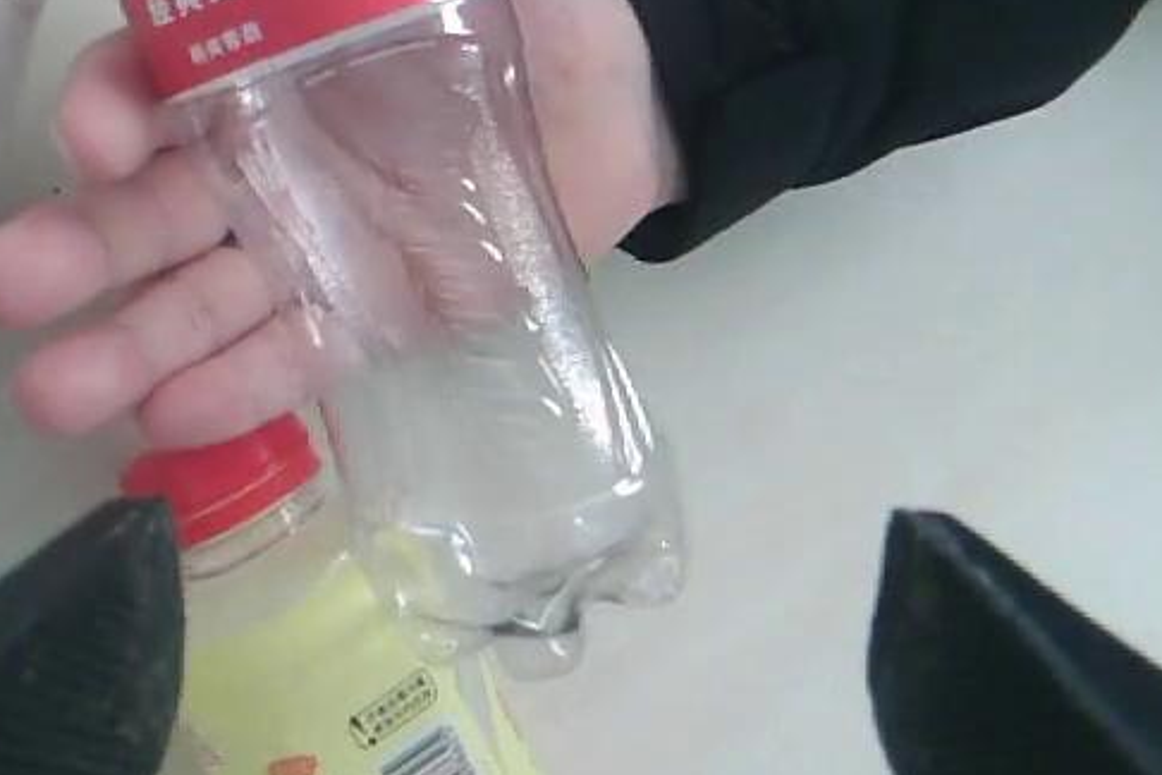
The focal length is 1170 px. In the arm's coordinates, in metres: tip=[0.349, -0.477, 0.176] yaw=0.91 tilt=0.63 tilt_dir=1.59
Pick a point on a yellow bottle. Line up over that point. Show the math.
Yellow bottle: at (374, 771)
Going straight down, the gripper lands at: (195, 443)
Gap right in the picture ~ 0.034 m
Gap up in the picture ~ -0.068 m
Picture right, in the arm's axes = (cos(yaw), sin(yaw)) = (cos(0.91), sin(0.91)) = (0.614, 0.790)
Picture up, in the arm's axes = (-sin(yaw), cos(yaw)) = (-0.790, 0.614)
Move = gap right * picture right + gap up * picture up = 0.034 * (0.614, 0.790) + (-0.068) * (-0.790, 0.614) = (0.075, -0.015) m
Goal = tip + move = (0.349, -0.477) + (0.075, -0.015) = (0.424, -0.492) m
Distance to move = sqrt(0.075**2 + (-0.015)**2) = 0.076 m
Lined up to begin with (within 0.02 m)? 0.076 >= 0.02, so no
